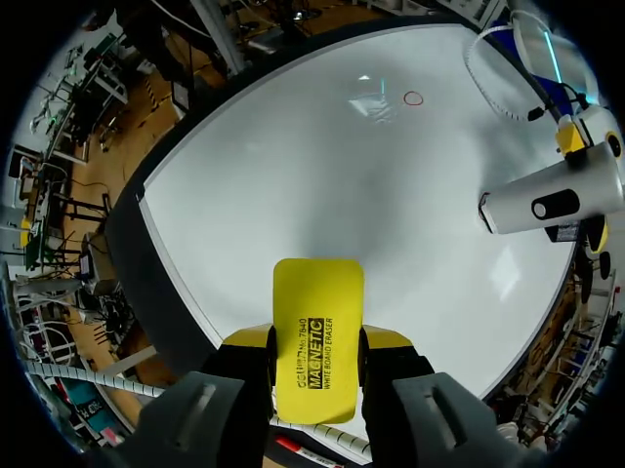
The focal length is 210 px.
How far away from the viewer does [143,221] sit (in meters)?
0.218

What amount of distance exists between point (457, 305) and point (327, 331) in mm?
178

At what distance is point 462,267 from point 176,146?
39.6 centimetres

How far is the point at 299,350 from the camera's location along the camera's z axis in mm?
94

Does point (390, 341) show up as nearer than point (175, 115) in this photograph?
Yes

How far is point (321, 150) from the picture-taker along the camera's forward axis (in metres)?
0.204

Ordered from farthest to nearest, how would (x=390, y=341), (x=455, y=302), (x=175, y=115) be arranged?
(x=175, y=115), (x=455, y=302), (x=390, y=341)

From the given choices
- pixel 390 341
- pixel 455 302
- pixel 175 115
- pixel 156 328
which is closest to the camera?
pixel 390 341

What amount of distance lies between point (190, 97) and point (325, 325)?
3.314ft

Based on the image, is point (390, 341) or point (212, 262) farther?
point (212, 262)

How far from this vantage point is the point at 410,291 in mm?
189

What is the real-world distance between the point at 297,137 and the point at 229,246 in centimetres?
13.8

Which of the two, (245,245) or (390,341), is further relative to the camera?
(245,245)

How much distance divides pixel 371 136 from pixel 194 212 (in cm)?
21.9

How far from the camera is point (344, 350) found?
3.72 inches

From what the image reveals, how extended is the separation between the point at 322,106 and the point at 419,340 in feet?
0.945

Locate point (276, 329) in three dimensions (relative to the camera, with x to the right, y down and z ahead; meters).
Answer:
(-0.021, 0.046, 0.097)

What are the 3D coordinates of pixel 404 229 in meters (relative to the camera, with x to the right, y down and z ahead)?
(0.087, -0.009, 0.194)

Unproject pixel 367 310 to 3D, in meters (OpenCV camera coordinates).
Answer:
(0.050, 0.071, 0.191)

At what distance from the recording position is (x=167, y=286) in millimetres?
210

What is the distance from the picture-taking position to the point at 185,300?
0.205m

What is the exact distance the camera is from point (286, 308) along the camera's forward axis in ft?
0.325

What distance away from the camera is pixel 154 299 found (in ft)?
0.693
